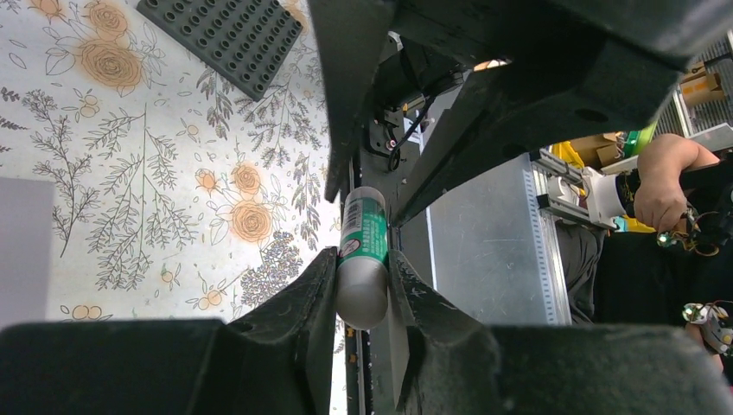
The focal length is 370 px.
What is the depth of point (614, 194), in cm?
93.7
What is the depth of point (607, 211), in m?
0.952
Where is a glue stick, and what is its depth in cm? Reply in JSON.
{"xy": [363, 233], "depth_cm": 14.2}
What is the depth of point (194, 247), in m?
0.314
